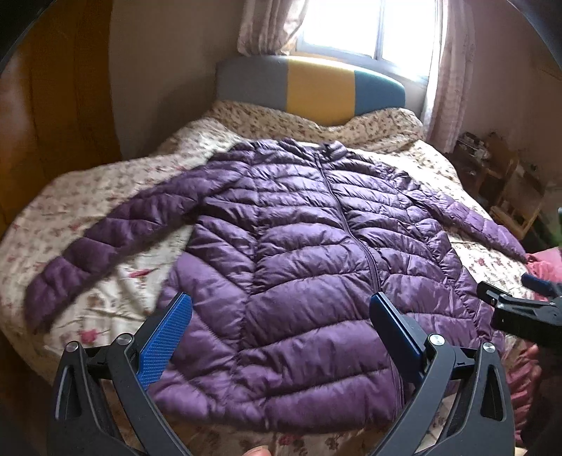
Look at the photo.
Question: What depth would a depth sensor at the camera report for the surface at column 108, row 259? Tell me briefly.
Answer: Looks like 22.3cm.

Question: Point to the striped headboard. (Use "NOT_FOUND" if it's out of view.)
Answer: column 309, row 87

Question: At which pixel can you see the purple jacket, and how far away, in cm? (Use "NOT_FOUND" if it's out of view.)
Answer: column 299, row 253, 24.7cm

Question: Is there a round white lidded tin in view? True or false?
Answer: False.

